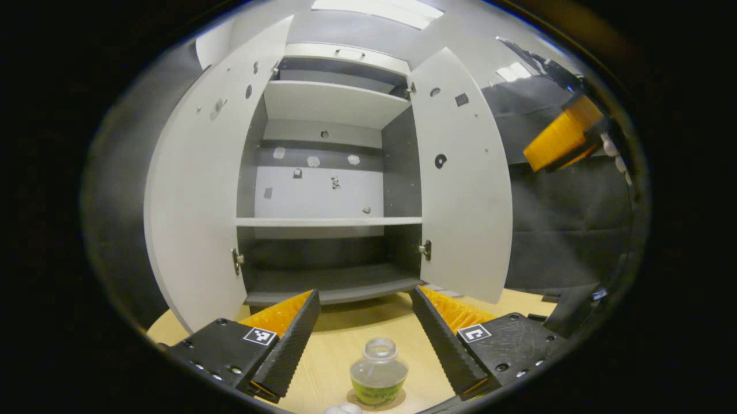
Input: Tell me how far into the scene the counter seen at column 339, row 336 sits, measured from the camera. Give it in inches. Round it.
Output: 14 inches
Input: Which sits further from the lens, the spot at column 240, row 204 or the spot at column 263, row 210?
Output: The spot at column 263, row 210
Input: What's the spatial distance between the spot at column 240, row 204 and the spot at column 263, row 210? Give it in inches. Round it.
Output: 8 inches
